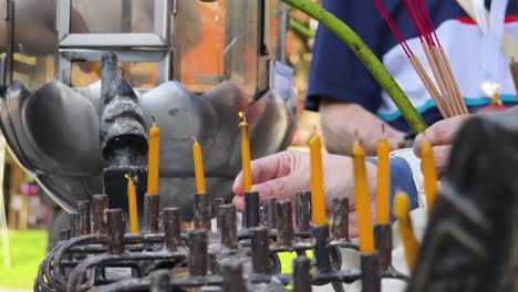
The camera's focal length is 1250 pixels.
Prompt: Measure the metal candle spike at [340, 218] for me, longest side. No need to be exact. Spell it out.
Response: five centimetres

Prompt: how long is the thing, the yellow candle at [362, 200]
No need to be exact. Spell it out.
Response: eleven centimetres

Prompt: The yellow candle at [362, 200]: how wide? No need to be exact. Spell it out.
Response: one centimetre

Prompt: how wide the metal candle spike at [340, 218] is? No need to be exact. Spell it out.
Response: two centimetres

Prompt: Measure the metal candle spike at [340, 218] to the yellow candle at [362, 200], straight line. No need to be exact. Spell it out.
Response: twenty-nine centimetres

